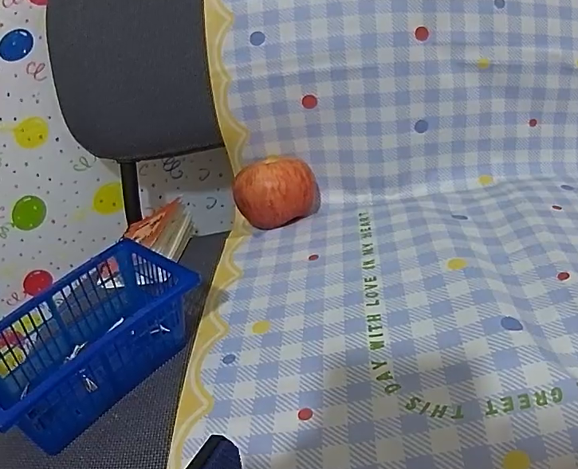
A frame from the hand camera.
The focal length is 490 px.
Input: Say which is more distant from the camera: the apple near (274, 193) or the checked cloth near (497, 284).
Output: The apple
Input: I need to know which is nearer the camera, pixel (410, 1) or pixel (45, 59).
Output: Pixel (410, 1)
Input: Need the farther of pixel (120, 255) and pixel (472, 368) from the camera.
Output: Pixel (120, 255)
Input: Please determine how far apart the apple near (274, 193) and the checked cloth near (497, 284) are.
Output: 226 millimeters
Input: Distance of pixel (279, 7) from the lens?
Output: 446 millimeters
Input: depth of pixel (486, 221)
Output: 422 millimeters
Input: How far does the camera sit from pixel (374, 37)?
Output: 443 millimeters
